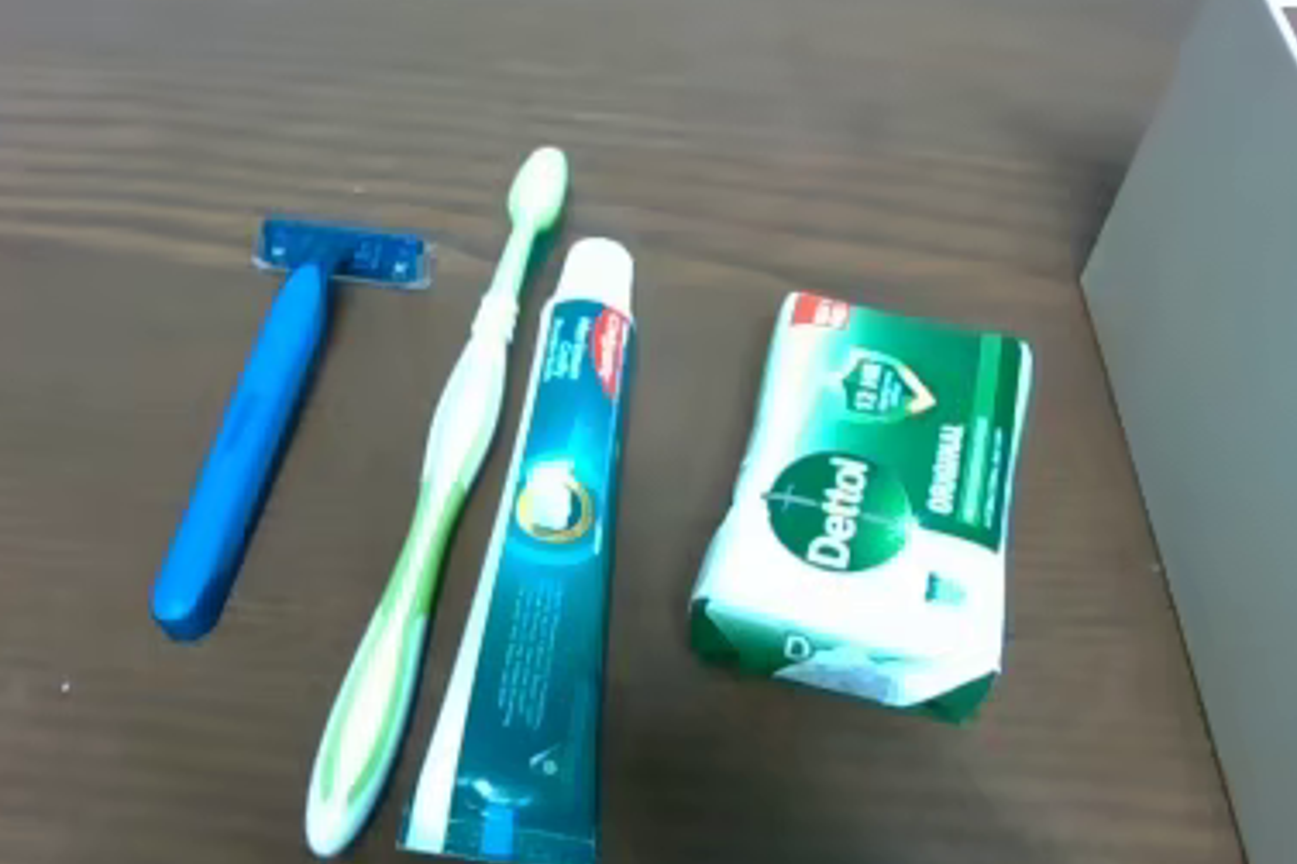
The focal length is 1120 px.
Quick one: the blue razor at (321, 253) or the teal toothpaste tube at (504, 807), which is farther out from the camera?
the blue razor
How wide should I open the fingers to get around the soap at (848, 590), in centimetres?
5.1 cm
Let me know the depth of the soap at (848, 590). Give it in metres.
0.203 m
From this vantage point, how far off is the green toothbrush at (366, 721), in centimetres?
20.4 cm
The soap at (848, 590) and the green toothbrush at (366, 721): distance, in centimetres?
9.1 cm
